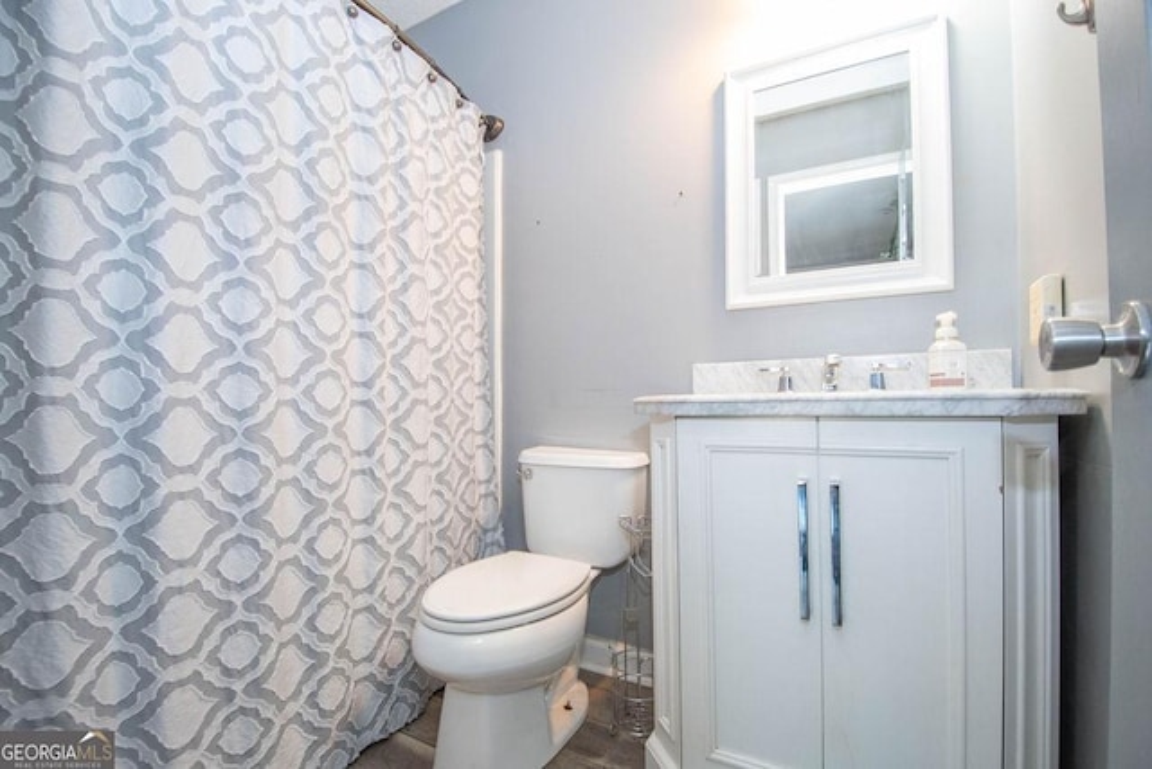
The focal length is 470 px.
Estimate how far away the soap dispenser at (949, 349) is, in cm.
106.4
